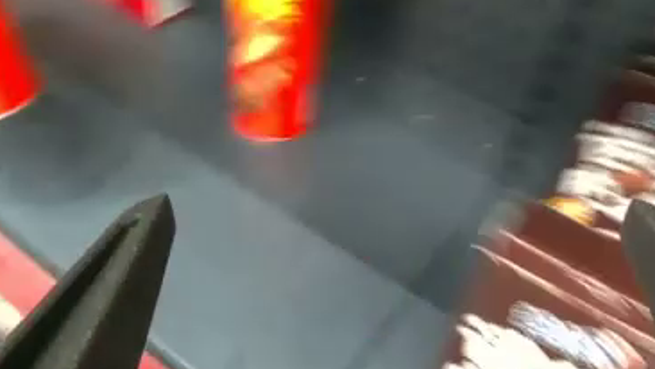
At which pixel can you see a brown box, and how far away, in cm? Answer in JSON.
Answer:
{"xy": [577, 343], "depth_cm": 22.1}

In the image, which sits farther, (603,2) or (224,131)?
(224,131)

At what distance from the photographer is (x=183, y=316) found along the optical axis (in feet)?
1.19

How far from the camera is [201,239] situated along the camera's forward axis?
0.41 metres

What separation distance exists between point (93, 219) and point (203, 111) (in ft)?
0.46

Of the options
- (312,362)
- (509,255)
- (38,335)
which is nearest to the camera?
(38,335)

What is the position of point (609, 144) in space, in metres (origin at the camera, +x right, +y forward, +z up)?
(0.177, 0.361, 0.025)

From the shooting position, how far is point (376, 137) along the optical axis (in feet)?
1.65

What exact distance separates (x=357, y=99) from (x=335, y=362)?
258 millimetres

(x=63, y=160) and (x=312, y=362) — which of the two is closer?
(x=312, y=362)

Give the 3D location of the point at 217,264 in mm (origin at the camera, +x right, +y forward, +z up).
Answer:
(-73, 393, -54)

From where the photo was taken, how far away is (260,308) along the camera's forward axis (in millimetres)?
372

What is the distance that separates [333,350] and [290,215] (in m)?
0.11

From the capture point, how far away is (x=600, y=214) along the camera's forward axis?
0.39 metres

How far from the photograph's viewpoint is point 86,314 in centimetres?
8.9

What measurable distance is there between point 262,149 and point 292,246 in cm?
10.1

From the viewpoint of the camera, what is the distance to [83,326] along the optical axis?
8.6 cm

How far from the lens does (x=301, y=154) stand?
0.48 m
